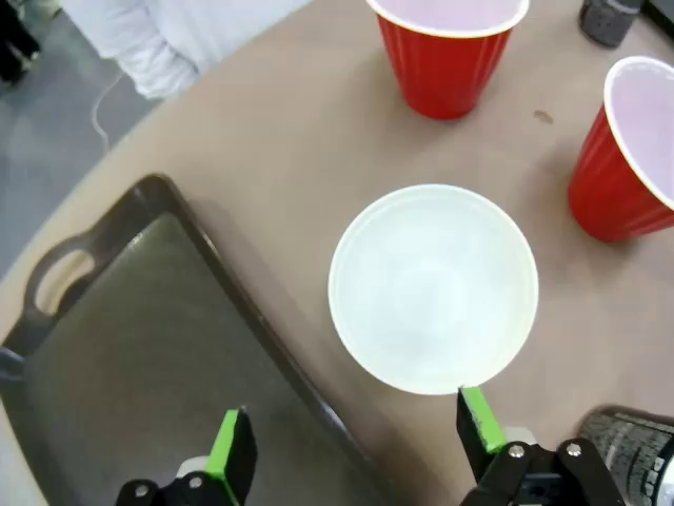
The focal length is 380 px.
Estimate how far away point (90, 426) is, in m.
0.25
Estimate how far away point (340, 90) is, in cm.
28.6
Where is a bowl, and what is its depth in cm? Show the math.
Position in the image: (433, 286)
Endpoints: (359, 215), (508, 364)
Size in pixels = √((508 − 359)² + (364 − 215)²) = 211 px
Actual size ≈ 11.2 cm
Distance from the camera = focal length × actual size ÷ size in pixels = 380 × 11.2 ÷ 211 = 20.2 cm
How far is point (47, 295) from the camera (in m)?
0.28
